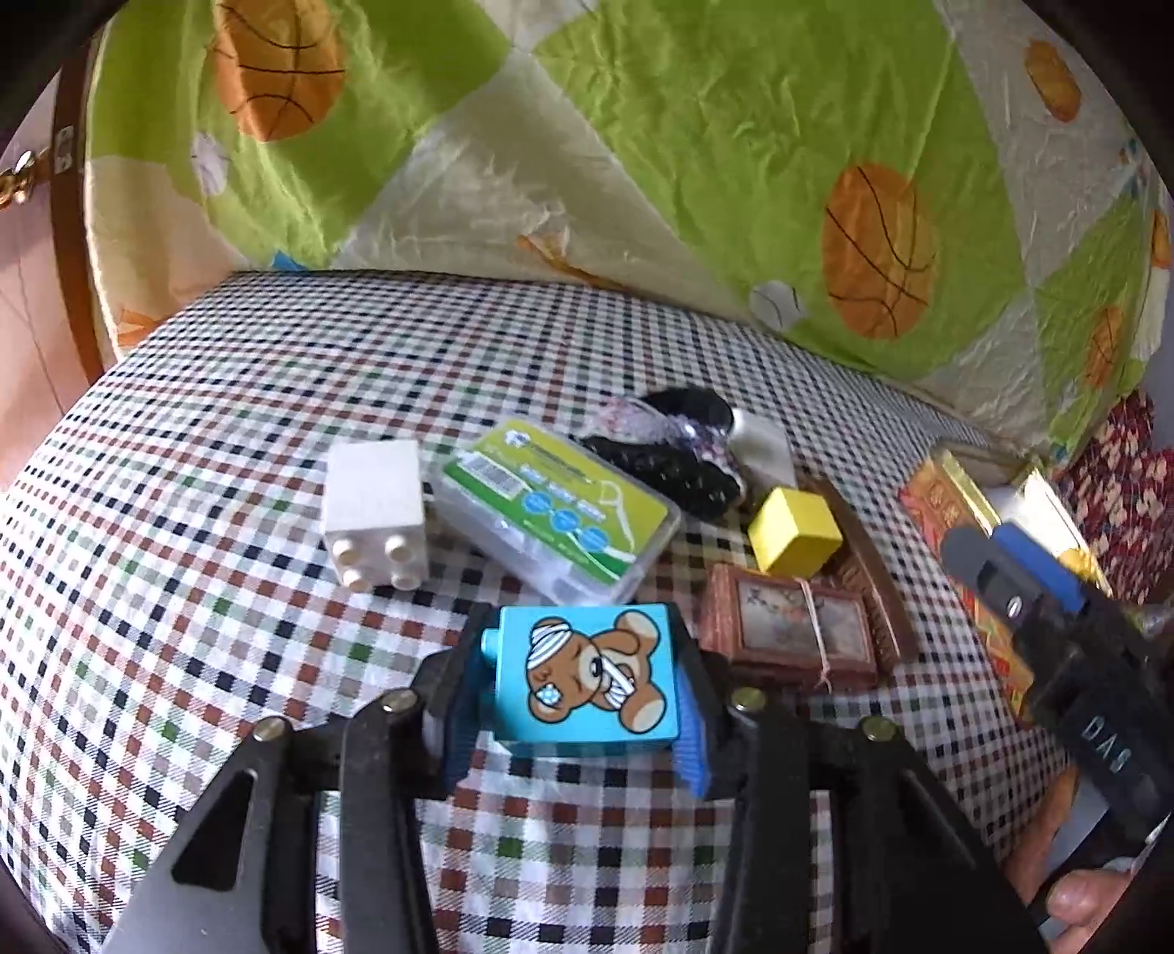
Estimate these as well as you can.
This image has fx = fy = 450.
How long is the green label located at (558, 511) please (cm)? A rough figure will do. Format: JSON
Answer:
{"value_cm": 7}
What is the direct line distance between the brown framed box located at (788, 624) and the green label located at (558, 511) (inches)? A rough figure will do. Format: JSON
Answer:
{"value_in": 4}
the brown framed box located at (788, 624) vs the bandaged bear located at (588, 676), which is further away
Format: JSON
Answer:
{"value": "brown framed box"}
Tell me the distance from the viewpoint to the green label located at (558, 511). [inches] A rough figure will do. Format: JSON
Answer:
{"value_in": 6}
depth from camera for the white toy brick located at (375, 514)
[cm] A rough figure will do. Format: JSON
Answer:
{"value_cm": 12}
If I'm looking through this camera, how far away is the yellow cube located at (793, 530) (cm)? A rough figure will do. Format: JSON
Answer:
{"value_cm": 16}
